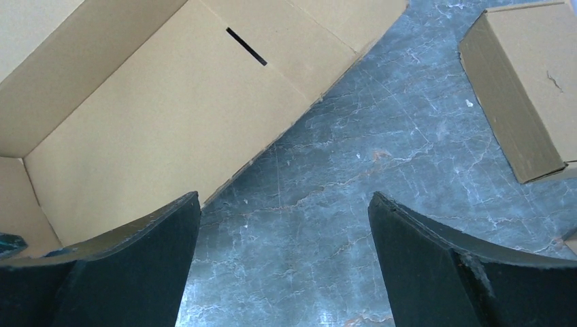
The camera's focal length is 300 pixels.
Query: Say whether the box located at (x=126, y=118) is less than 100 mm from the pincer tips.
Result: No.
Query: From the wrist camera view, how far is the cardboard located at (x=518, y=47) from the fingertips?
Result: 302 mm from the fingertips.
